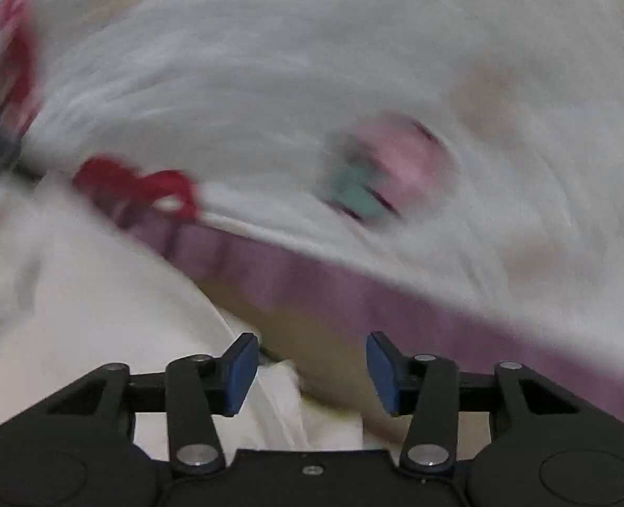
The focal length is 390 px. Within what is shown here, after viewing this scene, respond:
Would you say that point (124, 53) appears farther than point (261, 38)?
Yes

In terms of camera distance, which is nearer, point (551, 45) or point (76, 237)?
point (551, 45)

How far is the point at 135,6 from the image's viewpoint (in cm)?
24.8

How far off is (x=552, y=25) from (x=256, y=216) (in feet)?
0.723

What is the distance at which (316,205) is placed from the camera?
24.4 centimetres

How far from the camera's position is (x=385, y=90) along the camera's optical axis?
19.9cm

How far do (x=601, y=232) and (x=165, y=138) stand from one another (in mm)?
300

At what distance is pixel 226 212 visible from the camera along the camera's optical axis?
277 millimetres

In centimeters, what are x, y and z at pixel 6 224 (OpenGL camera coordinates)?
(-35.2, 3.1, -34.9)

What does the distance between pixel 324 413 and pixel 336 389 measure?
0.023 metres

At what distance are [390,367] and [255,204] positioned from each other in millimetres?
187

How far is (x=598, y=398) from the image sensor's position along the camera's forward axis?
180 mm

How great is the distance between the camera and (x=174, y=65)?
0.250 metres

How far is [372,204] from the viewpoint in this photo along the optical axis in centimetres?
22.6

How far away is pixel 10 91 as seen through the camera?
378mm

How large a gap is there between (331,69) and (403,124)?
5.2 centimetres

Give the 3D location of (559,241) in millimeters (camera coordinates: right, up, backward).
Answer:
(133, 6, -180)

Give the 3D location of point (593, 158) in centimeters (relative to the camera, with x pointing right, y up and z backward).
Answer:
(14.4, 4.8, -15.8)

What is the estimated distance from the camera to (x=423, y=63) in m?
0.184

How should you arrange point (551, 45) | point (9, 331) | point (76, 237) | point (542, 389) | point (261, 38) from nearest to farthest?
point (542, 389), point (551, 45), point (261, 38), point (9, 331), point (76, 237)

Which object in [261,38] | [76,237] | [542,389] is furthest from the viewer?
[76,237]

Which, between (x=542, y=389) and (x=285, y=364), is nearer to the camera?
(x=542, y=389)

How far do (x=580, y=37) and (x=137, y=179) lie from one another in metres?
0.335
